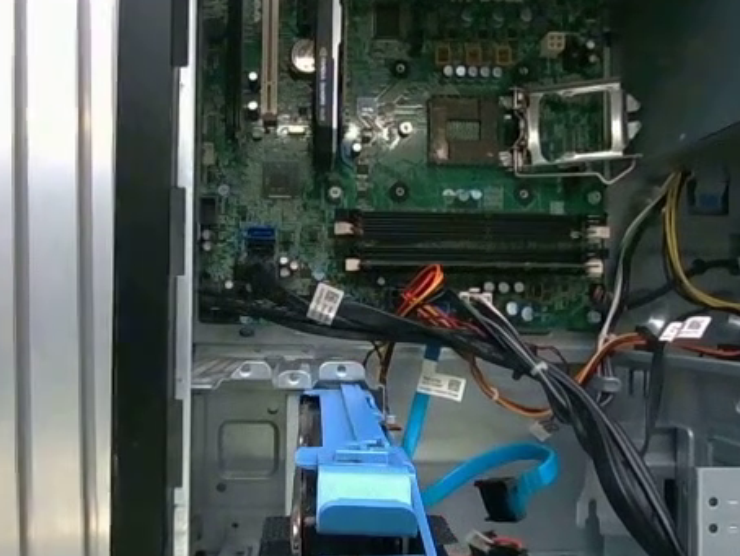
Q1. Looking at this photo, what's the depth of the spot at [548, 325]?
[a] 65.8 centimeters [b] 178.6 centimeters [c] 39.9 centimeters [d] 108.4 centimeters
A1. c

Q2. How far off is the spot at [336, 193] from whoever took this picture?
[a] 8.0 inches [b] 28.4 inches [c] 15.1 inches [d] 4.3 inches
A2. c

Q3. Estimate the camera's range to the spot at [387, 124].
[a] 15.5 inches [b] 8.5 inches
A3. a

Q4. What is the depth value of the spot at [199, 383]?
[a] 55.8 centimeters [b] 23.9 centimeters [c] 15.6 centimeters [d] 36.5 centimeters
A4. b

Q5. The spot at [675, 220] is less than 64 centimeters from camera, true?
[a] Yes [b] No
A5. a

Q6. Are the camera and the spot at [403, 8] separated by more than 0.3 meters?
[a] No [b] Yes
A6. b

